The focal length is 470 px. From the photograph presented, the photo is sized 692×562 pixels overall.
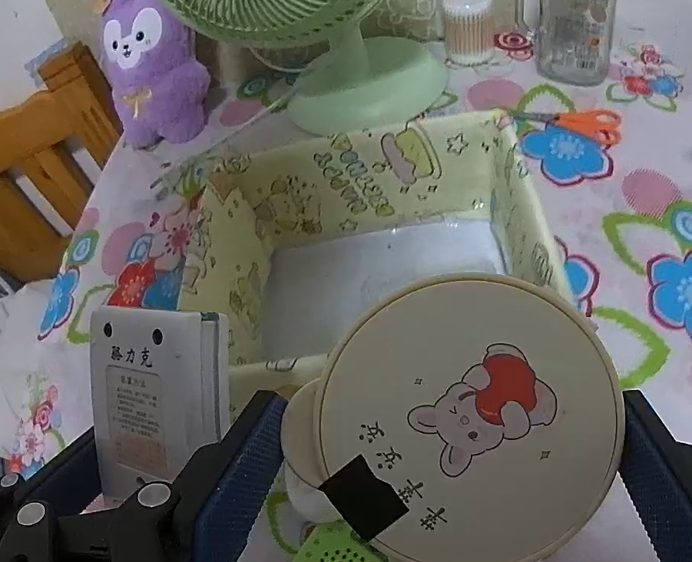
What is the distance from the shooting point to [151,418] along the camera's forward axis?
0.122 meters

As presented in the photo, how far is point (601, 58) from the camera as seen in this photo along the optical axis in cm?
37.8

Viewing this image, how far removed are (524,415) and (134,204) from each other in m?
0.494

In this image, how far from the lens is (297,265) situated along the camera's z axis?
358 mm

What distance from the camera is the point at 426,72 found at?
459mm

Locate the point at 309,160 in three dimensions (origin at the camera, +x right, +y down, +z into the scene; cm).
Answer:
(-2.5, -7.8, 30.3)

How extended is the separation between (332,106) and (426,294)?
15.35 inches

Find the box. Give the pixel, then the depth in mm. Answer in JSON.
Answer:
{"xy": [529, 223], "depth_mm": 227}

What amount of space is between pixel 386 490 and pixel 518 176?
194 mm

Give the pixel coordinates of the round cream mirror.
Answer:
[471,422]

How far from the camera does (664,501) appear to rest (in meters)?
0.068

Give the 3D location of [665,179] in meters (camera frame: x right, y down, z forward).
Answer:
(0.264, -0.087, 0.324)

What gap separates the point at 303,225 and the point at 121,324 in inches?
9.03

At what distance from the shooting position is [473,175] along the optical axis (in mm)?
308

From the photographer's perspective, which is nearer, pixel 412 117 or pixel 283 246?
pixel 283 246

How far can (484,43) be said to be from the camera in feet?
1.497

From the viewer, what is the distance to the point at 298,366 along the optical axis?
20.8 cm

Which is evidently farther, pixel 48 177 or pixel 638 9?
pixel 48 177

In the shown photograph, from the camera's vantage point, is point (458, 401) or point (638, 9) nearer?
point (458, 401)
